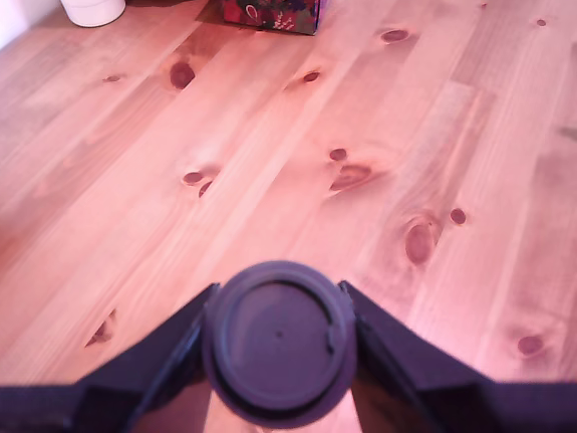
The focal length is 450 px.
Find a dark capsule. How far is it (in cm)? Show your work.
Location: (279, 342)
Edge pixels: (203, 345), (353, 345)
Apparent span = 353 - 203 = 150 px
Actual span ≈ 3.2 cm
Distance = focal length × actual span / apparent span = 450 × 3.2 / 150 = 9.6 cm
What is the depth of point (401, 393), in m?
0.077
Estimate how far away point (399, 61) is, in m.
0.455
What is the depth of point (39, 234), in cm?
36.9
